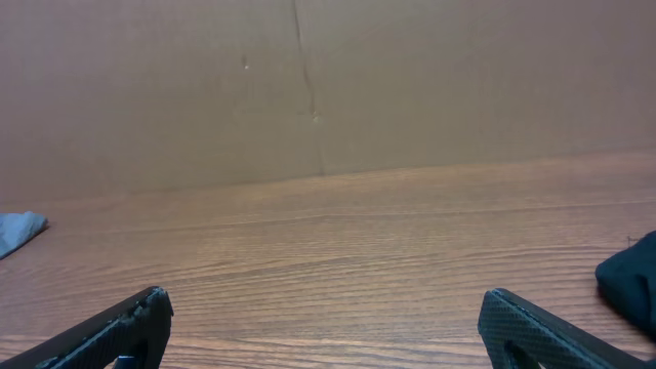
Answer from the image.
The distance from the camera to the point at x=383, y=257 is 39.9 cm.
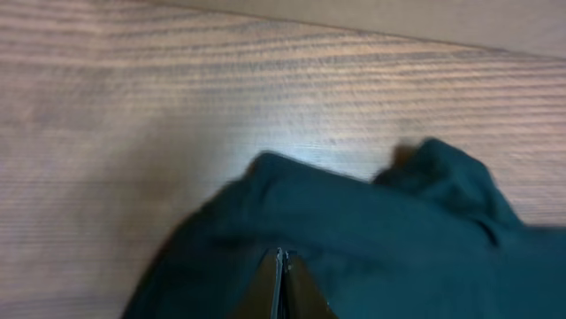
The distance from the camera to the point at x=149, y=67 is 16.8 cm.
